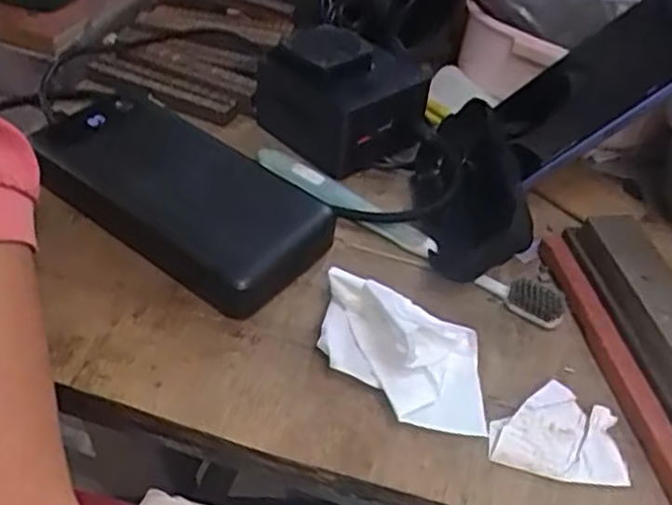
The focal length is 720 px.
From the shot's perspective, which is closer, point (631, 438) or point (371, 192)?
point (631, 438)

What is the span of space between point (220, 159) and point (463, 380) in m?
0.162

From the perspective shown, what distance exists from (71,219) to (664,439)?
289 mm

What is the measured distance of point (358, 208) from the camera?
14.79 inches

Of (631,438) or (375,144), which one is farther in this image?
(375,144)

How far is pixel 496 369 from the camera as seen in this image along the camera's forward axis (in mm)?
324

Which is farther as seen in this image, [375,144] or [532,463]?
[375,144]

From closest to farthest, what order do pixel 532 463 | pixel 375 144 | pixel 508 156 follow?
pixel 532 463, pixel 508 156, pixel 375 144

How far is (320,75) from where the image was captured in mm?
378

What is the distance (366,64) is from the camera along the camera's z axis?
0.402 metres

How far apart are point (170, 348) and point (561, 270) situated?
19.3cm

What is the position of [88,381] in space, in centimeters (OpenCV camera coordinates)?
(-10.1, 5.2, 29.2)

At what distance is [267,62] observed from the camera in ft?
1.324

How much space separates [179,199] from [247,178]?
39 millimetres

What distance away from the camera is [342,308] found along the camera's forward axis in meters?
0.326

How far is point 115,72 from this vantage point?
45.2 cm

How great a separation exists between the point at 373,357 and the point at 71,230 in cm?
16.2

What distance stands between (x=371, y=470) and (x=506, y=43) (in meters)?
0.278

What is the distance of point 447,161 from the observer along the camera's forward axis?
15.49 inches

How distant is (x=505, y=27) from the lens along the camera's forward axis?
432 mm

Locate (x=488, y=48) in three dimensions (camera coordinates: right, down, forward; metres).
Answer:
(0.097, -0.130, 0.460)

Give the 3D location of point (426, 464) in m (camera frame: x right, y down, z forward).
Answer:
(0.035, 0.082, 0.280)

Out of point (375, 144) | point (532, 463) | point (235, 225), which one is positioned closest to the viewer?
point (532, 463)
